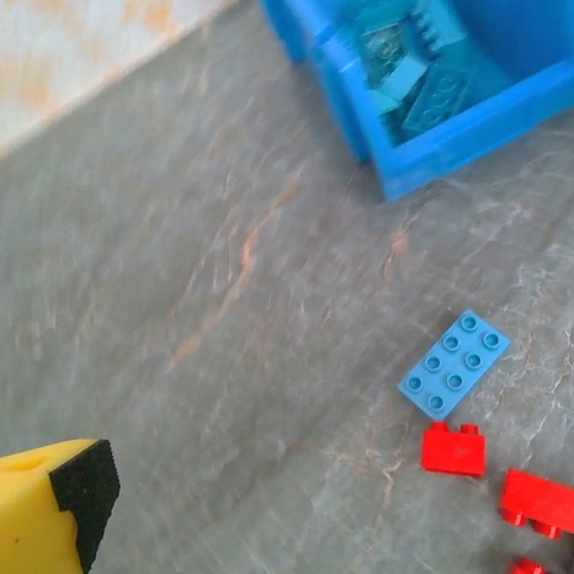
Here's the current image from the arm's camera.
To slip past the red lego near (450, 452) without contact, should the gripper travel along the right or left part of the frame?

left

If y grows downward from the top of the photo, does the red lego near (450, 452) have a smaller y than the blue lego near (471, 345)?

no

